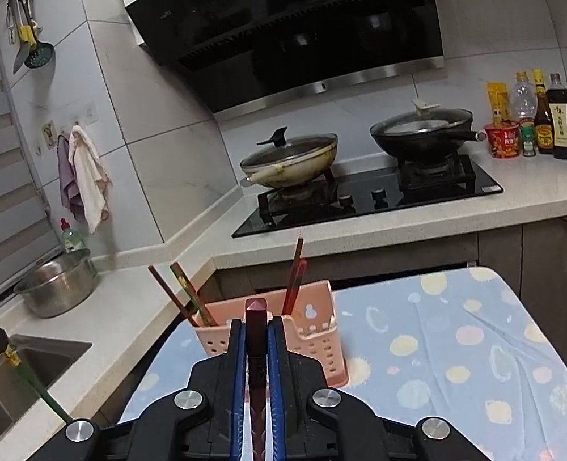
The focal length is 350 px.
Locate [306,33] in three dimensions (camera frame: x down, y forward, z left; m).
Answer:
(-0.636, 1.007, -0.083)

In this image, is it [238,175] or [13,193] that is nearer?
[13,193]

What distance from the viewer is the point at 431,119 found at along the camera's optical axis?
0.910 m

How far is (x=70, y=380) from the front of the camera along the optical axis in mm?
512

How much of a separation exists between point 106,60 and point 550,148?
4.517 feet

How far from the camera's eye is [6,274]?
33.63 inches

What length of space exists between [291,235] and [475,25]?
40.28 inches

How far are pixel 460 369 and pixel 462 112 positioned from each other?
2.527 ft

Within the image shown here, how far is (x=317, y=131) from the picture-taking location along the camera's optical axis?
1.301 m

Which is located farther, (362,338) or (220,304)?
(362,338)

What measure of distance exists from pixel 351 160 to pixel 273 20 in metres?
0.607

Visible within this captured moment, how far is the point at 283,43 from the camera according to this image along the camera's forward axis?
1.047 m

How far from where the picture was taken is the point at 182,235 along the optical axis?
1.034 metres

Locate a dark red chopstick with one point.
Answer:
(257,430)

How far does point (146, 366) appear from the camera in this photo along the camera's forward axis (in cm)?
63.2

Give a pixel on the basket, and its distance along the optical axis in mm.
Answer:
(316, 339), 431 mm

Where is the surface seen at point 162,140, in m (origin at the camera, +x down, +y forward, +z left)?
(-0.281, 1.021, 0.371)

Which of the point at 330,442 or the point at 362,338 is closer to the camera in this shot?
the point at 330,442

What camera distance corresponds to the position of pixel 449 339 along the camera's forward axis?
0.477 metres
